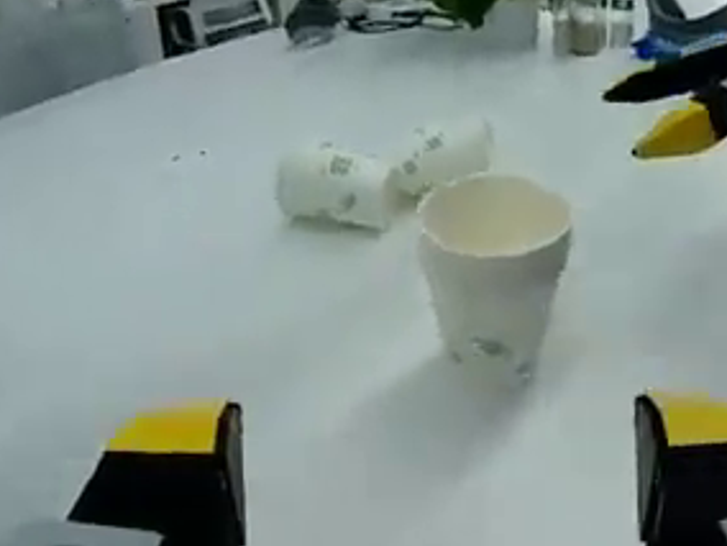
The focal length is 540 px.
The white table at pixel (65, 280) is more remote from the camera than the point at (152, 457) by 33 cm.
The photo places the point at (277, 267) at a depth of 42 cm.
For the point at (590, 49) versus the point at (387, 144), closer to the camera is the point at (387, 144).
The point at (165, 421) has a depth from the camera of 11 cm.
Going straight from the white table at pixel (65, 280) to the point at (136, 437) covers 39 cm.
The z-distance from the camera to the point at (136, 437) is 10 cm.
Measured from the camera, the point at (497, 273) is 23 cm away.
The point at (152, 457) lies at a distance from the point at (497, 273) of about 17 cm.
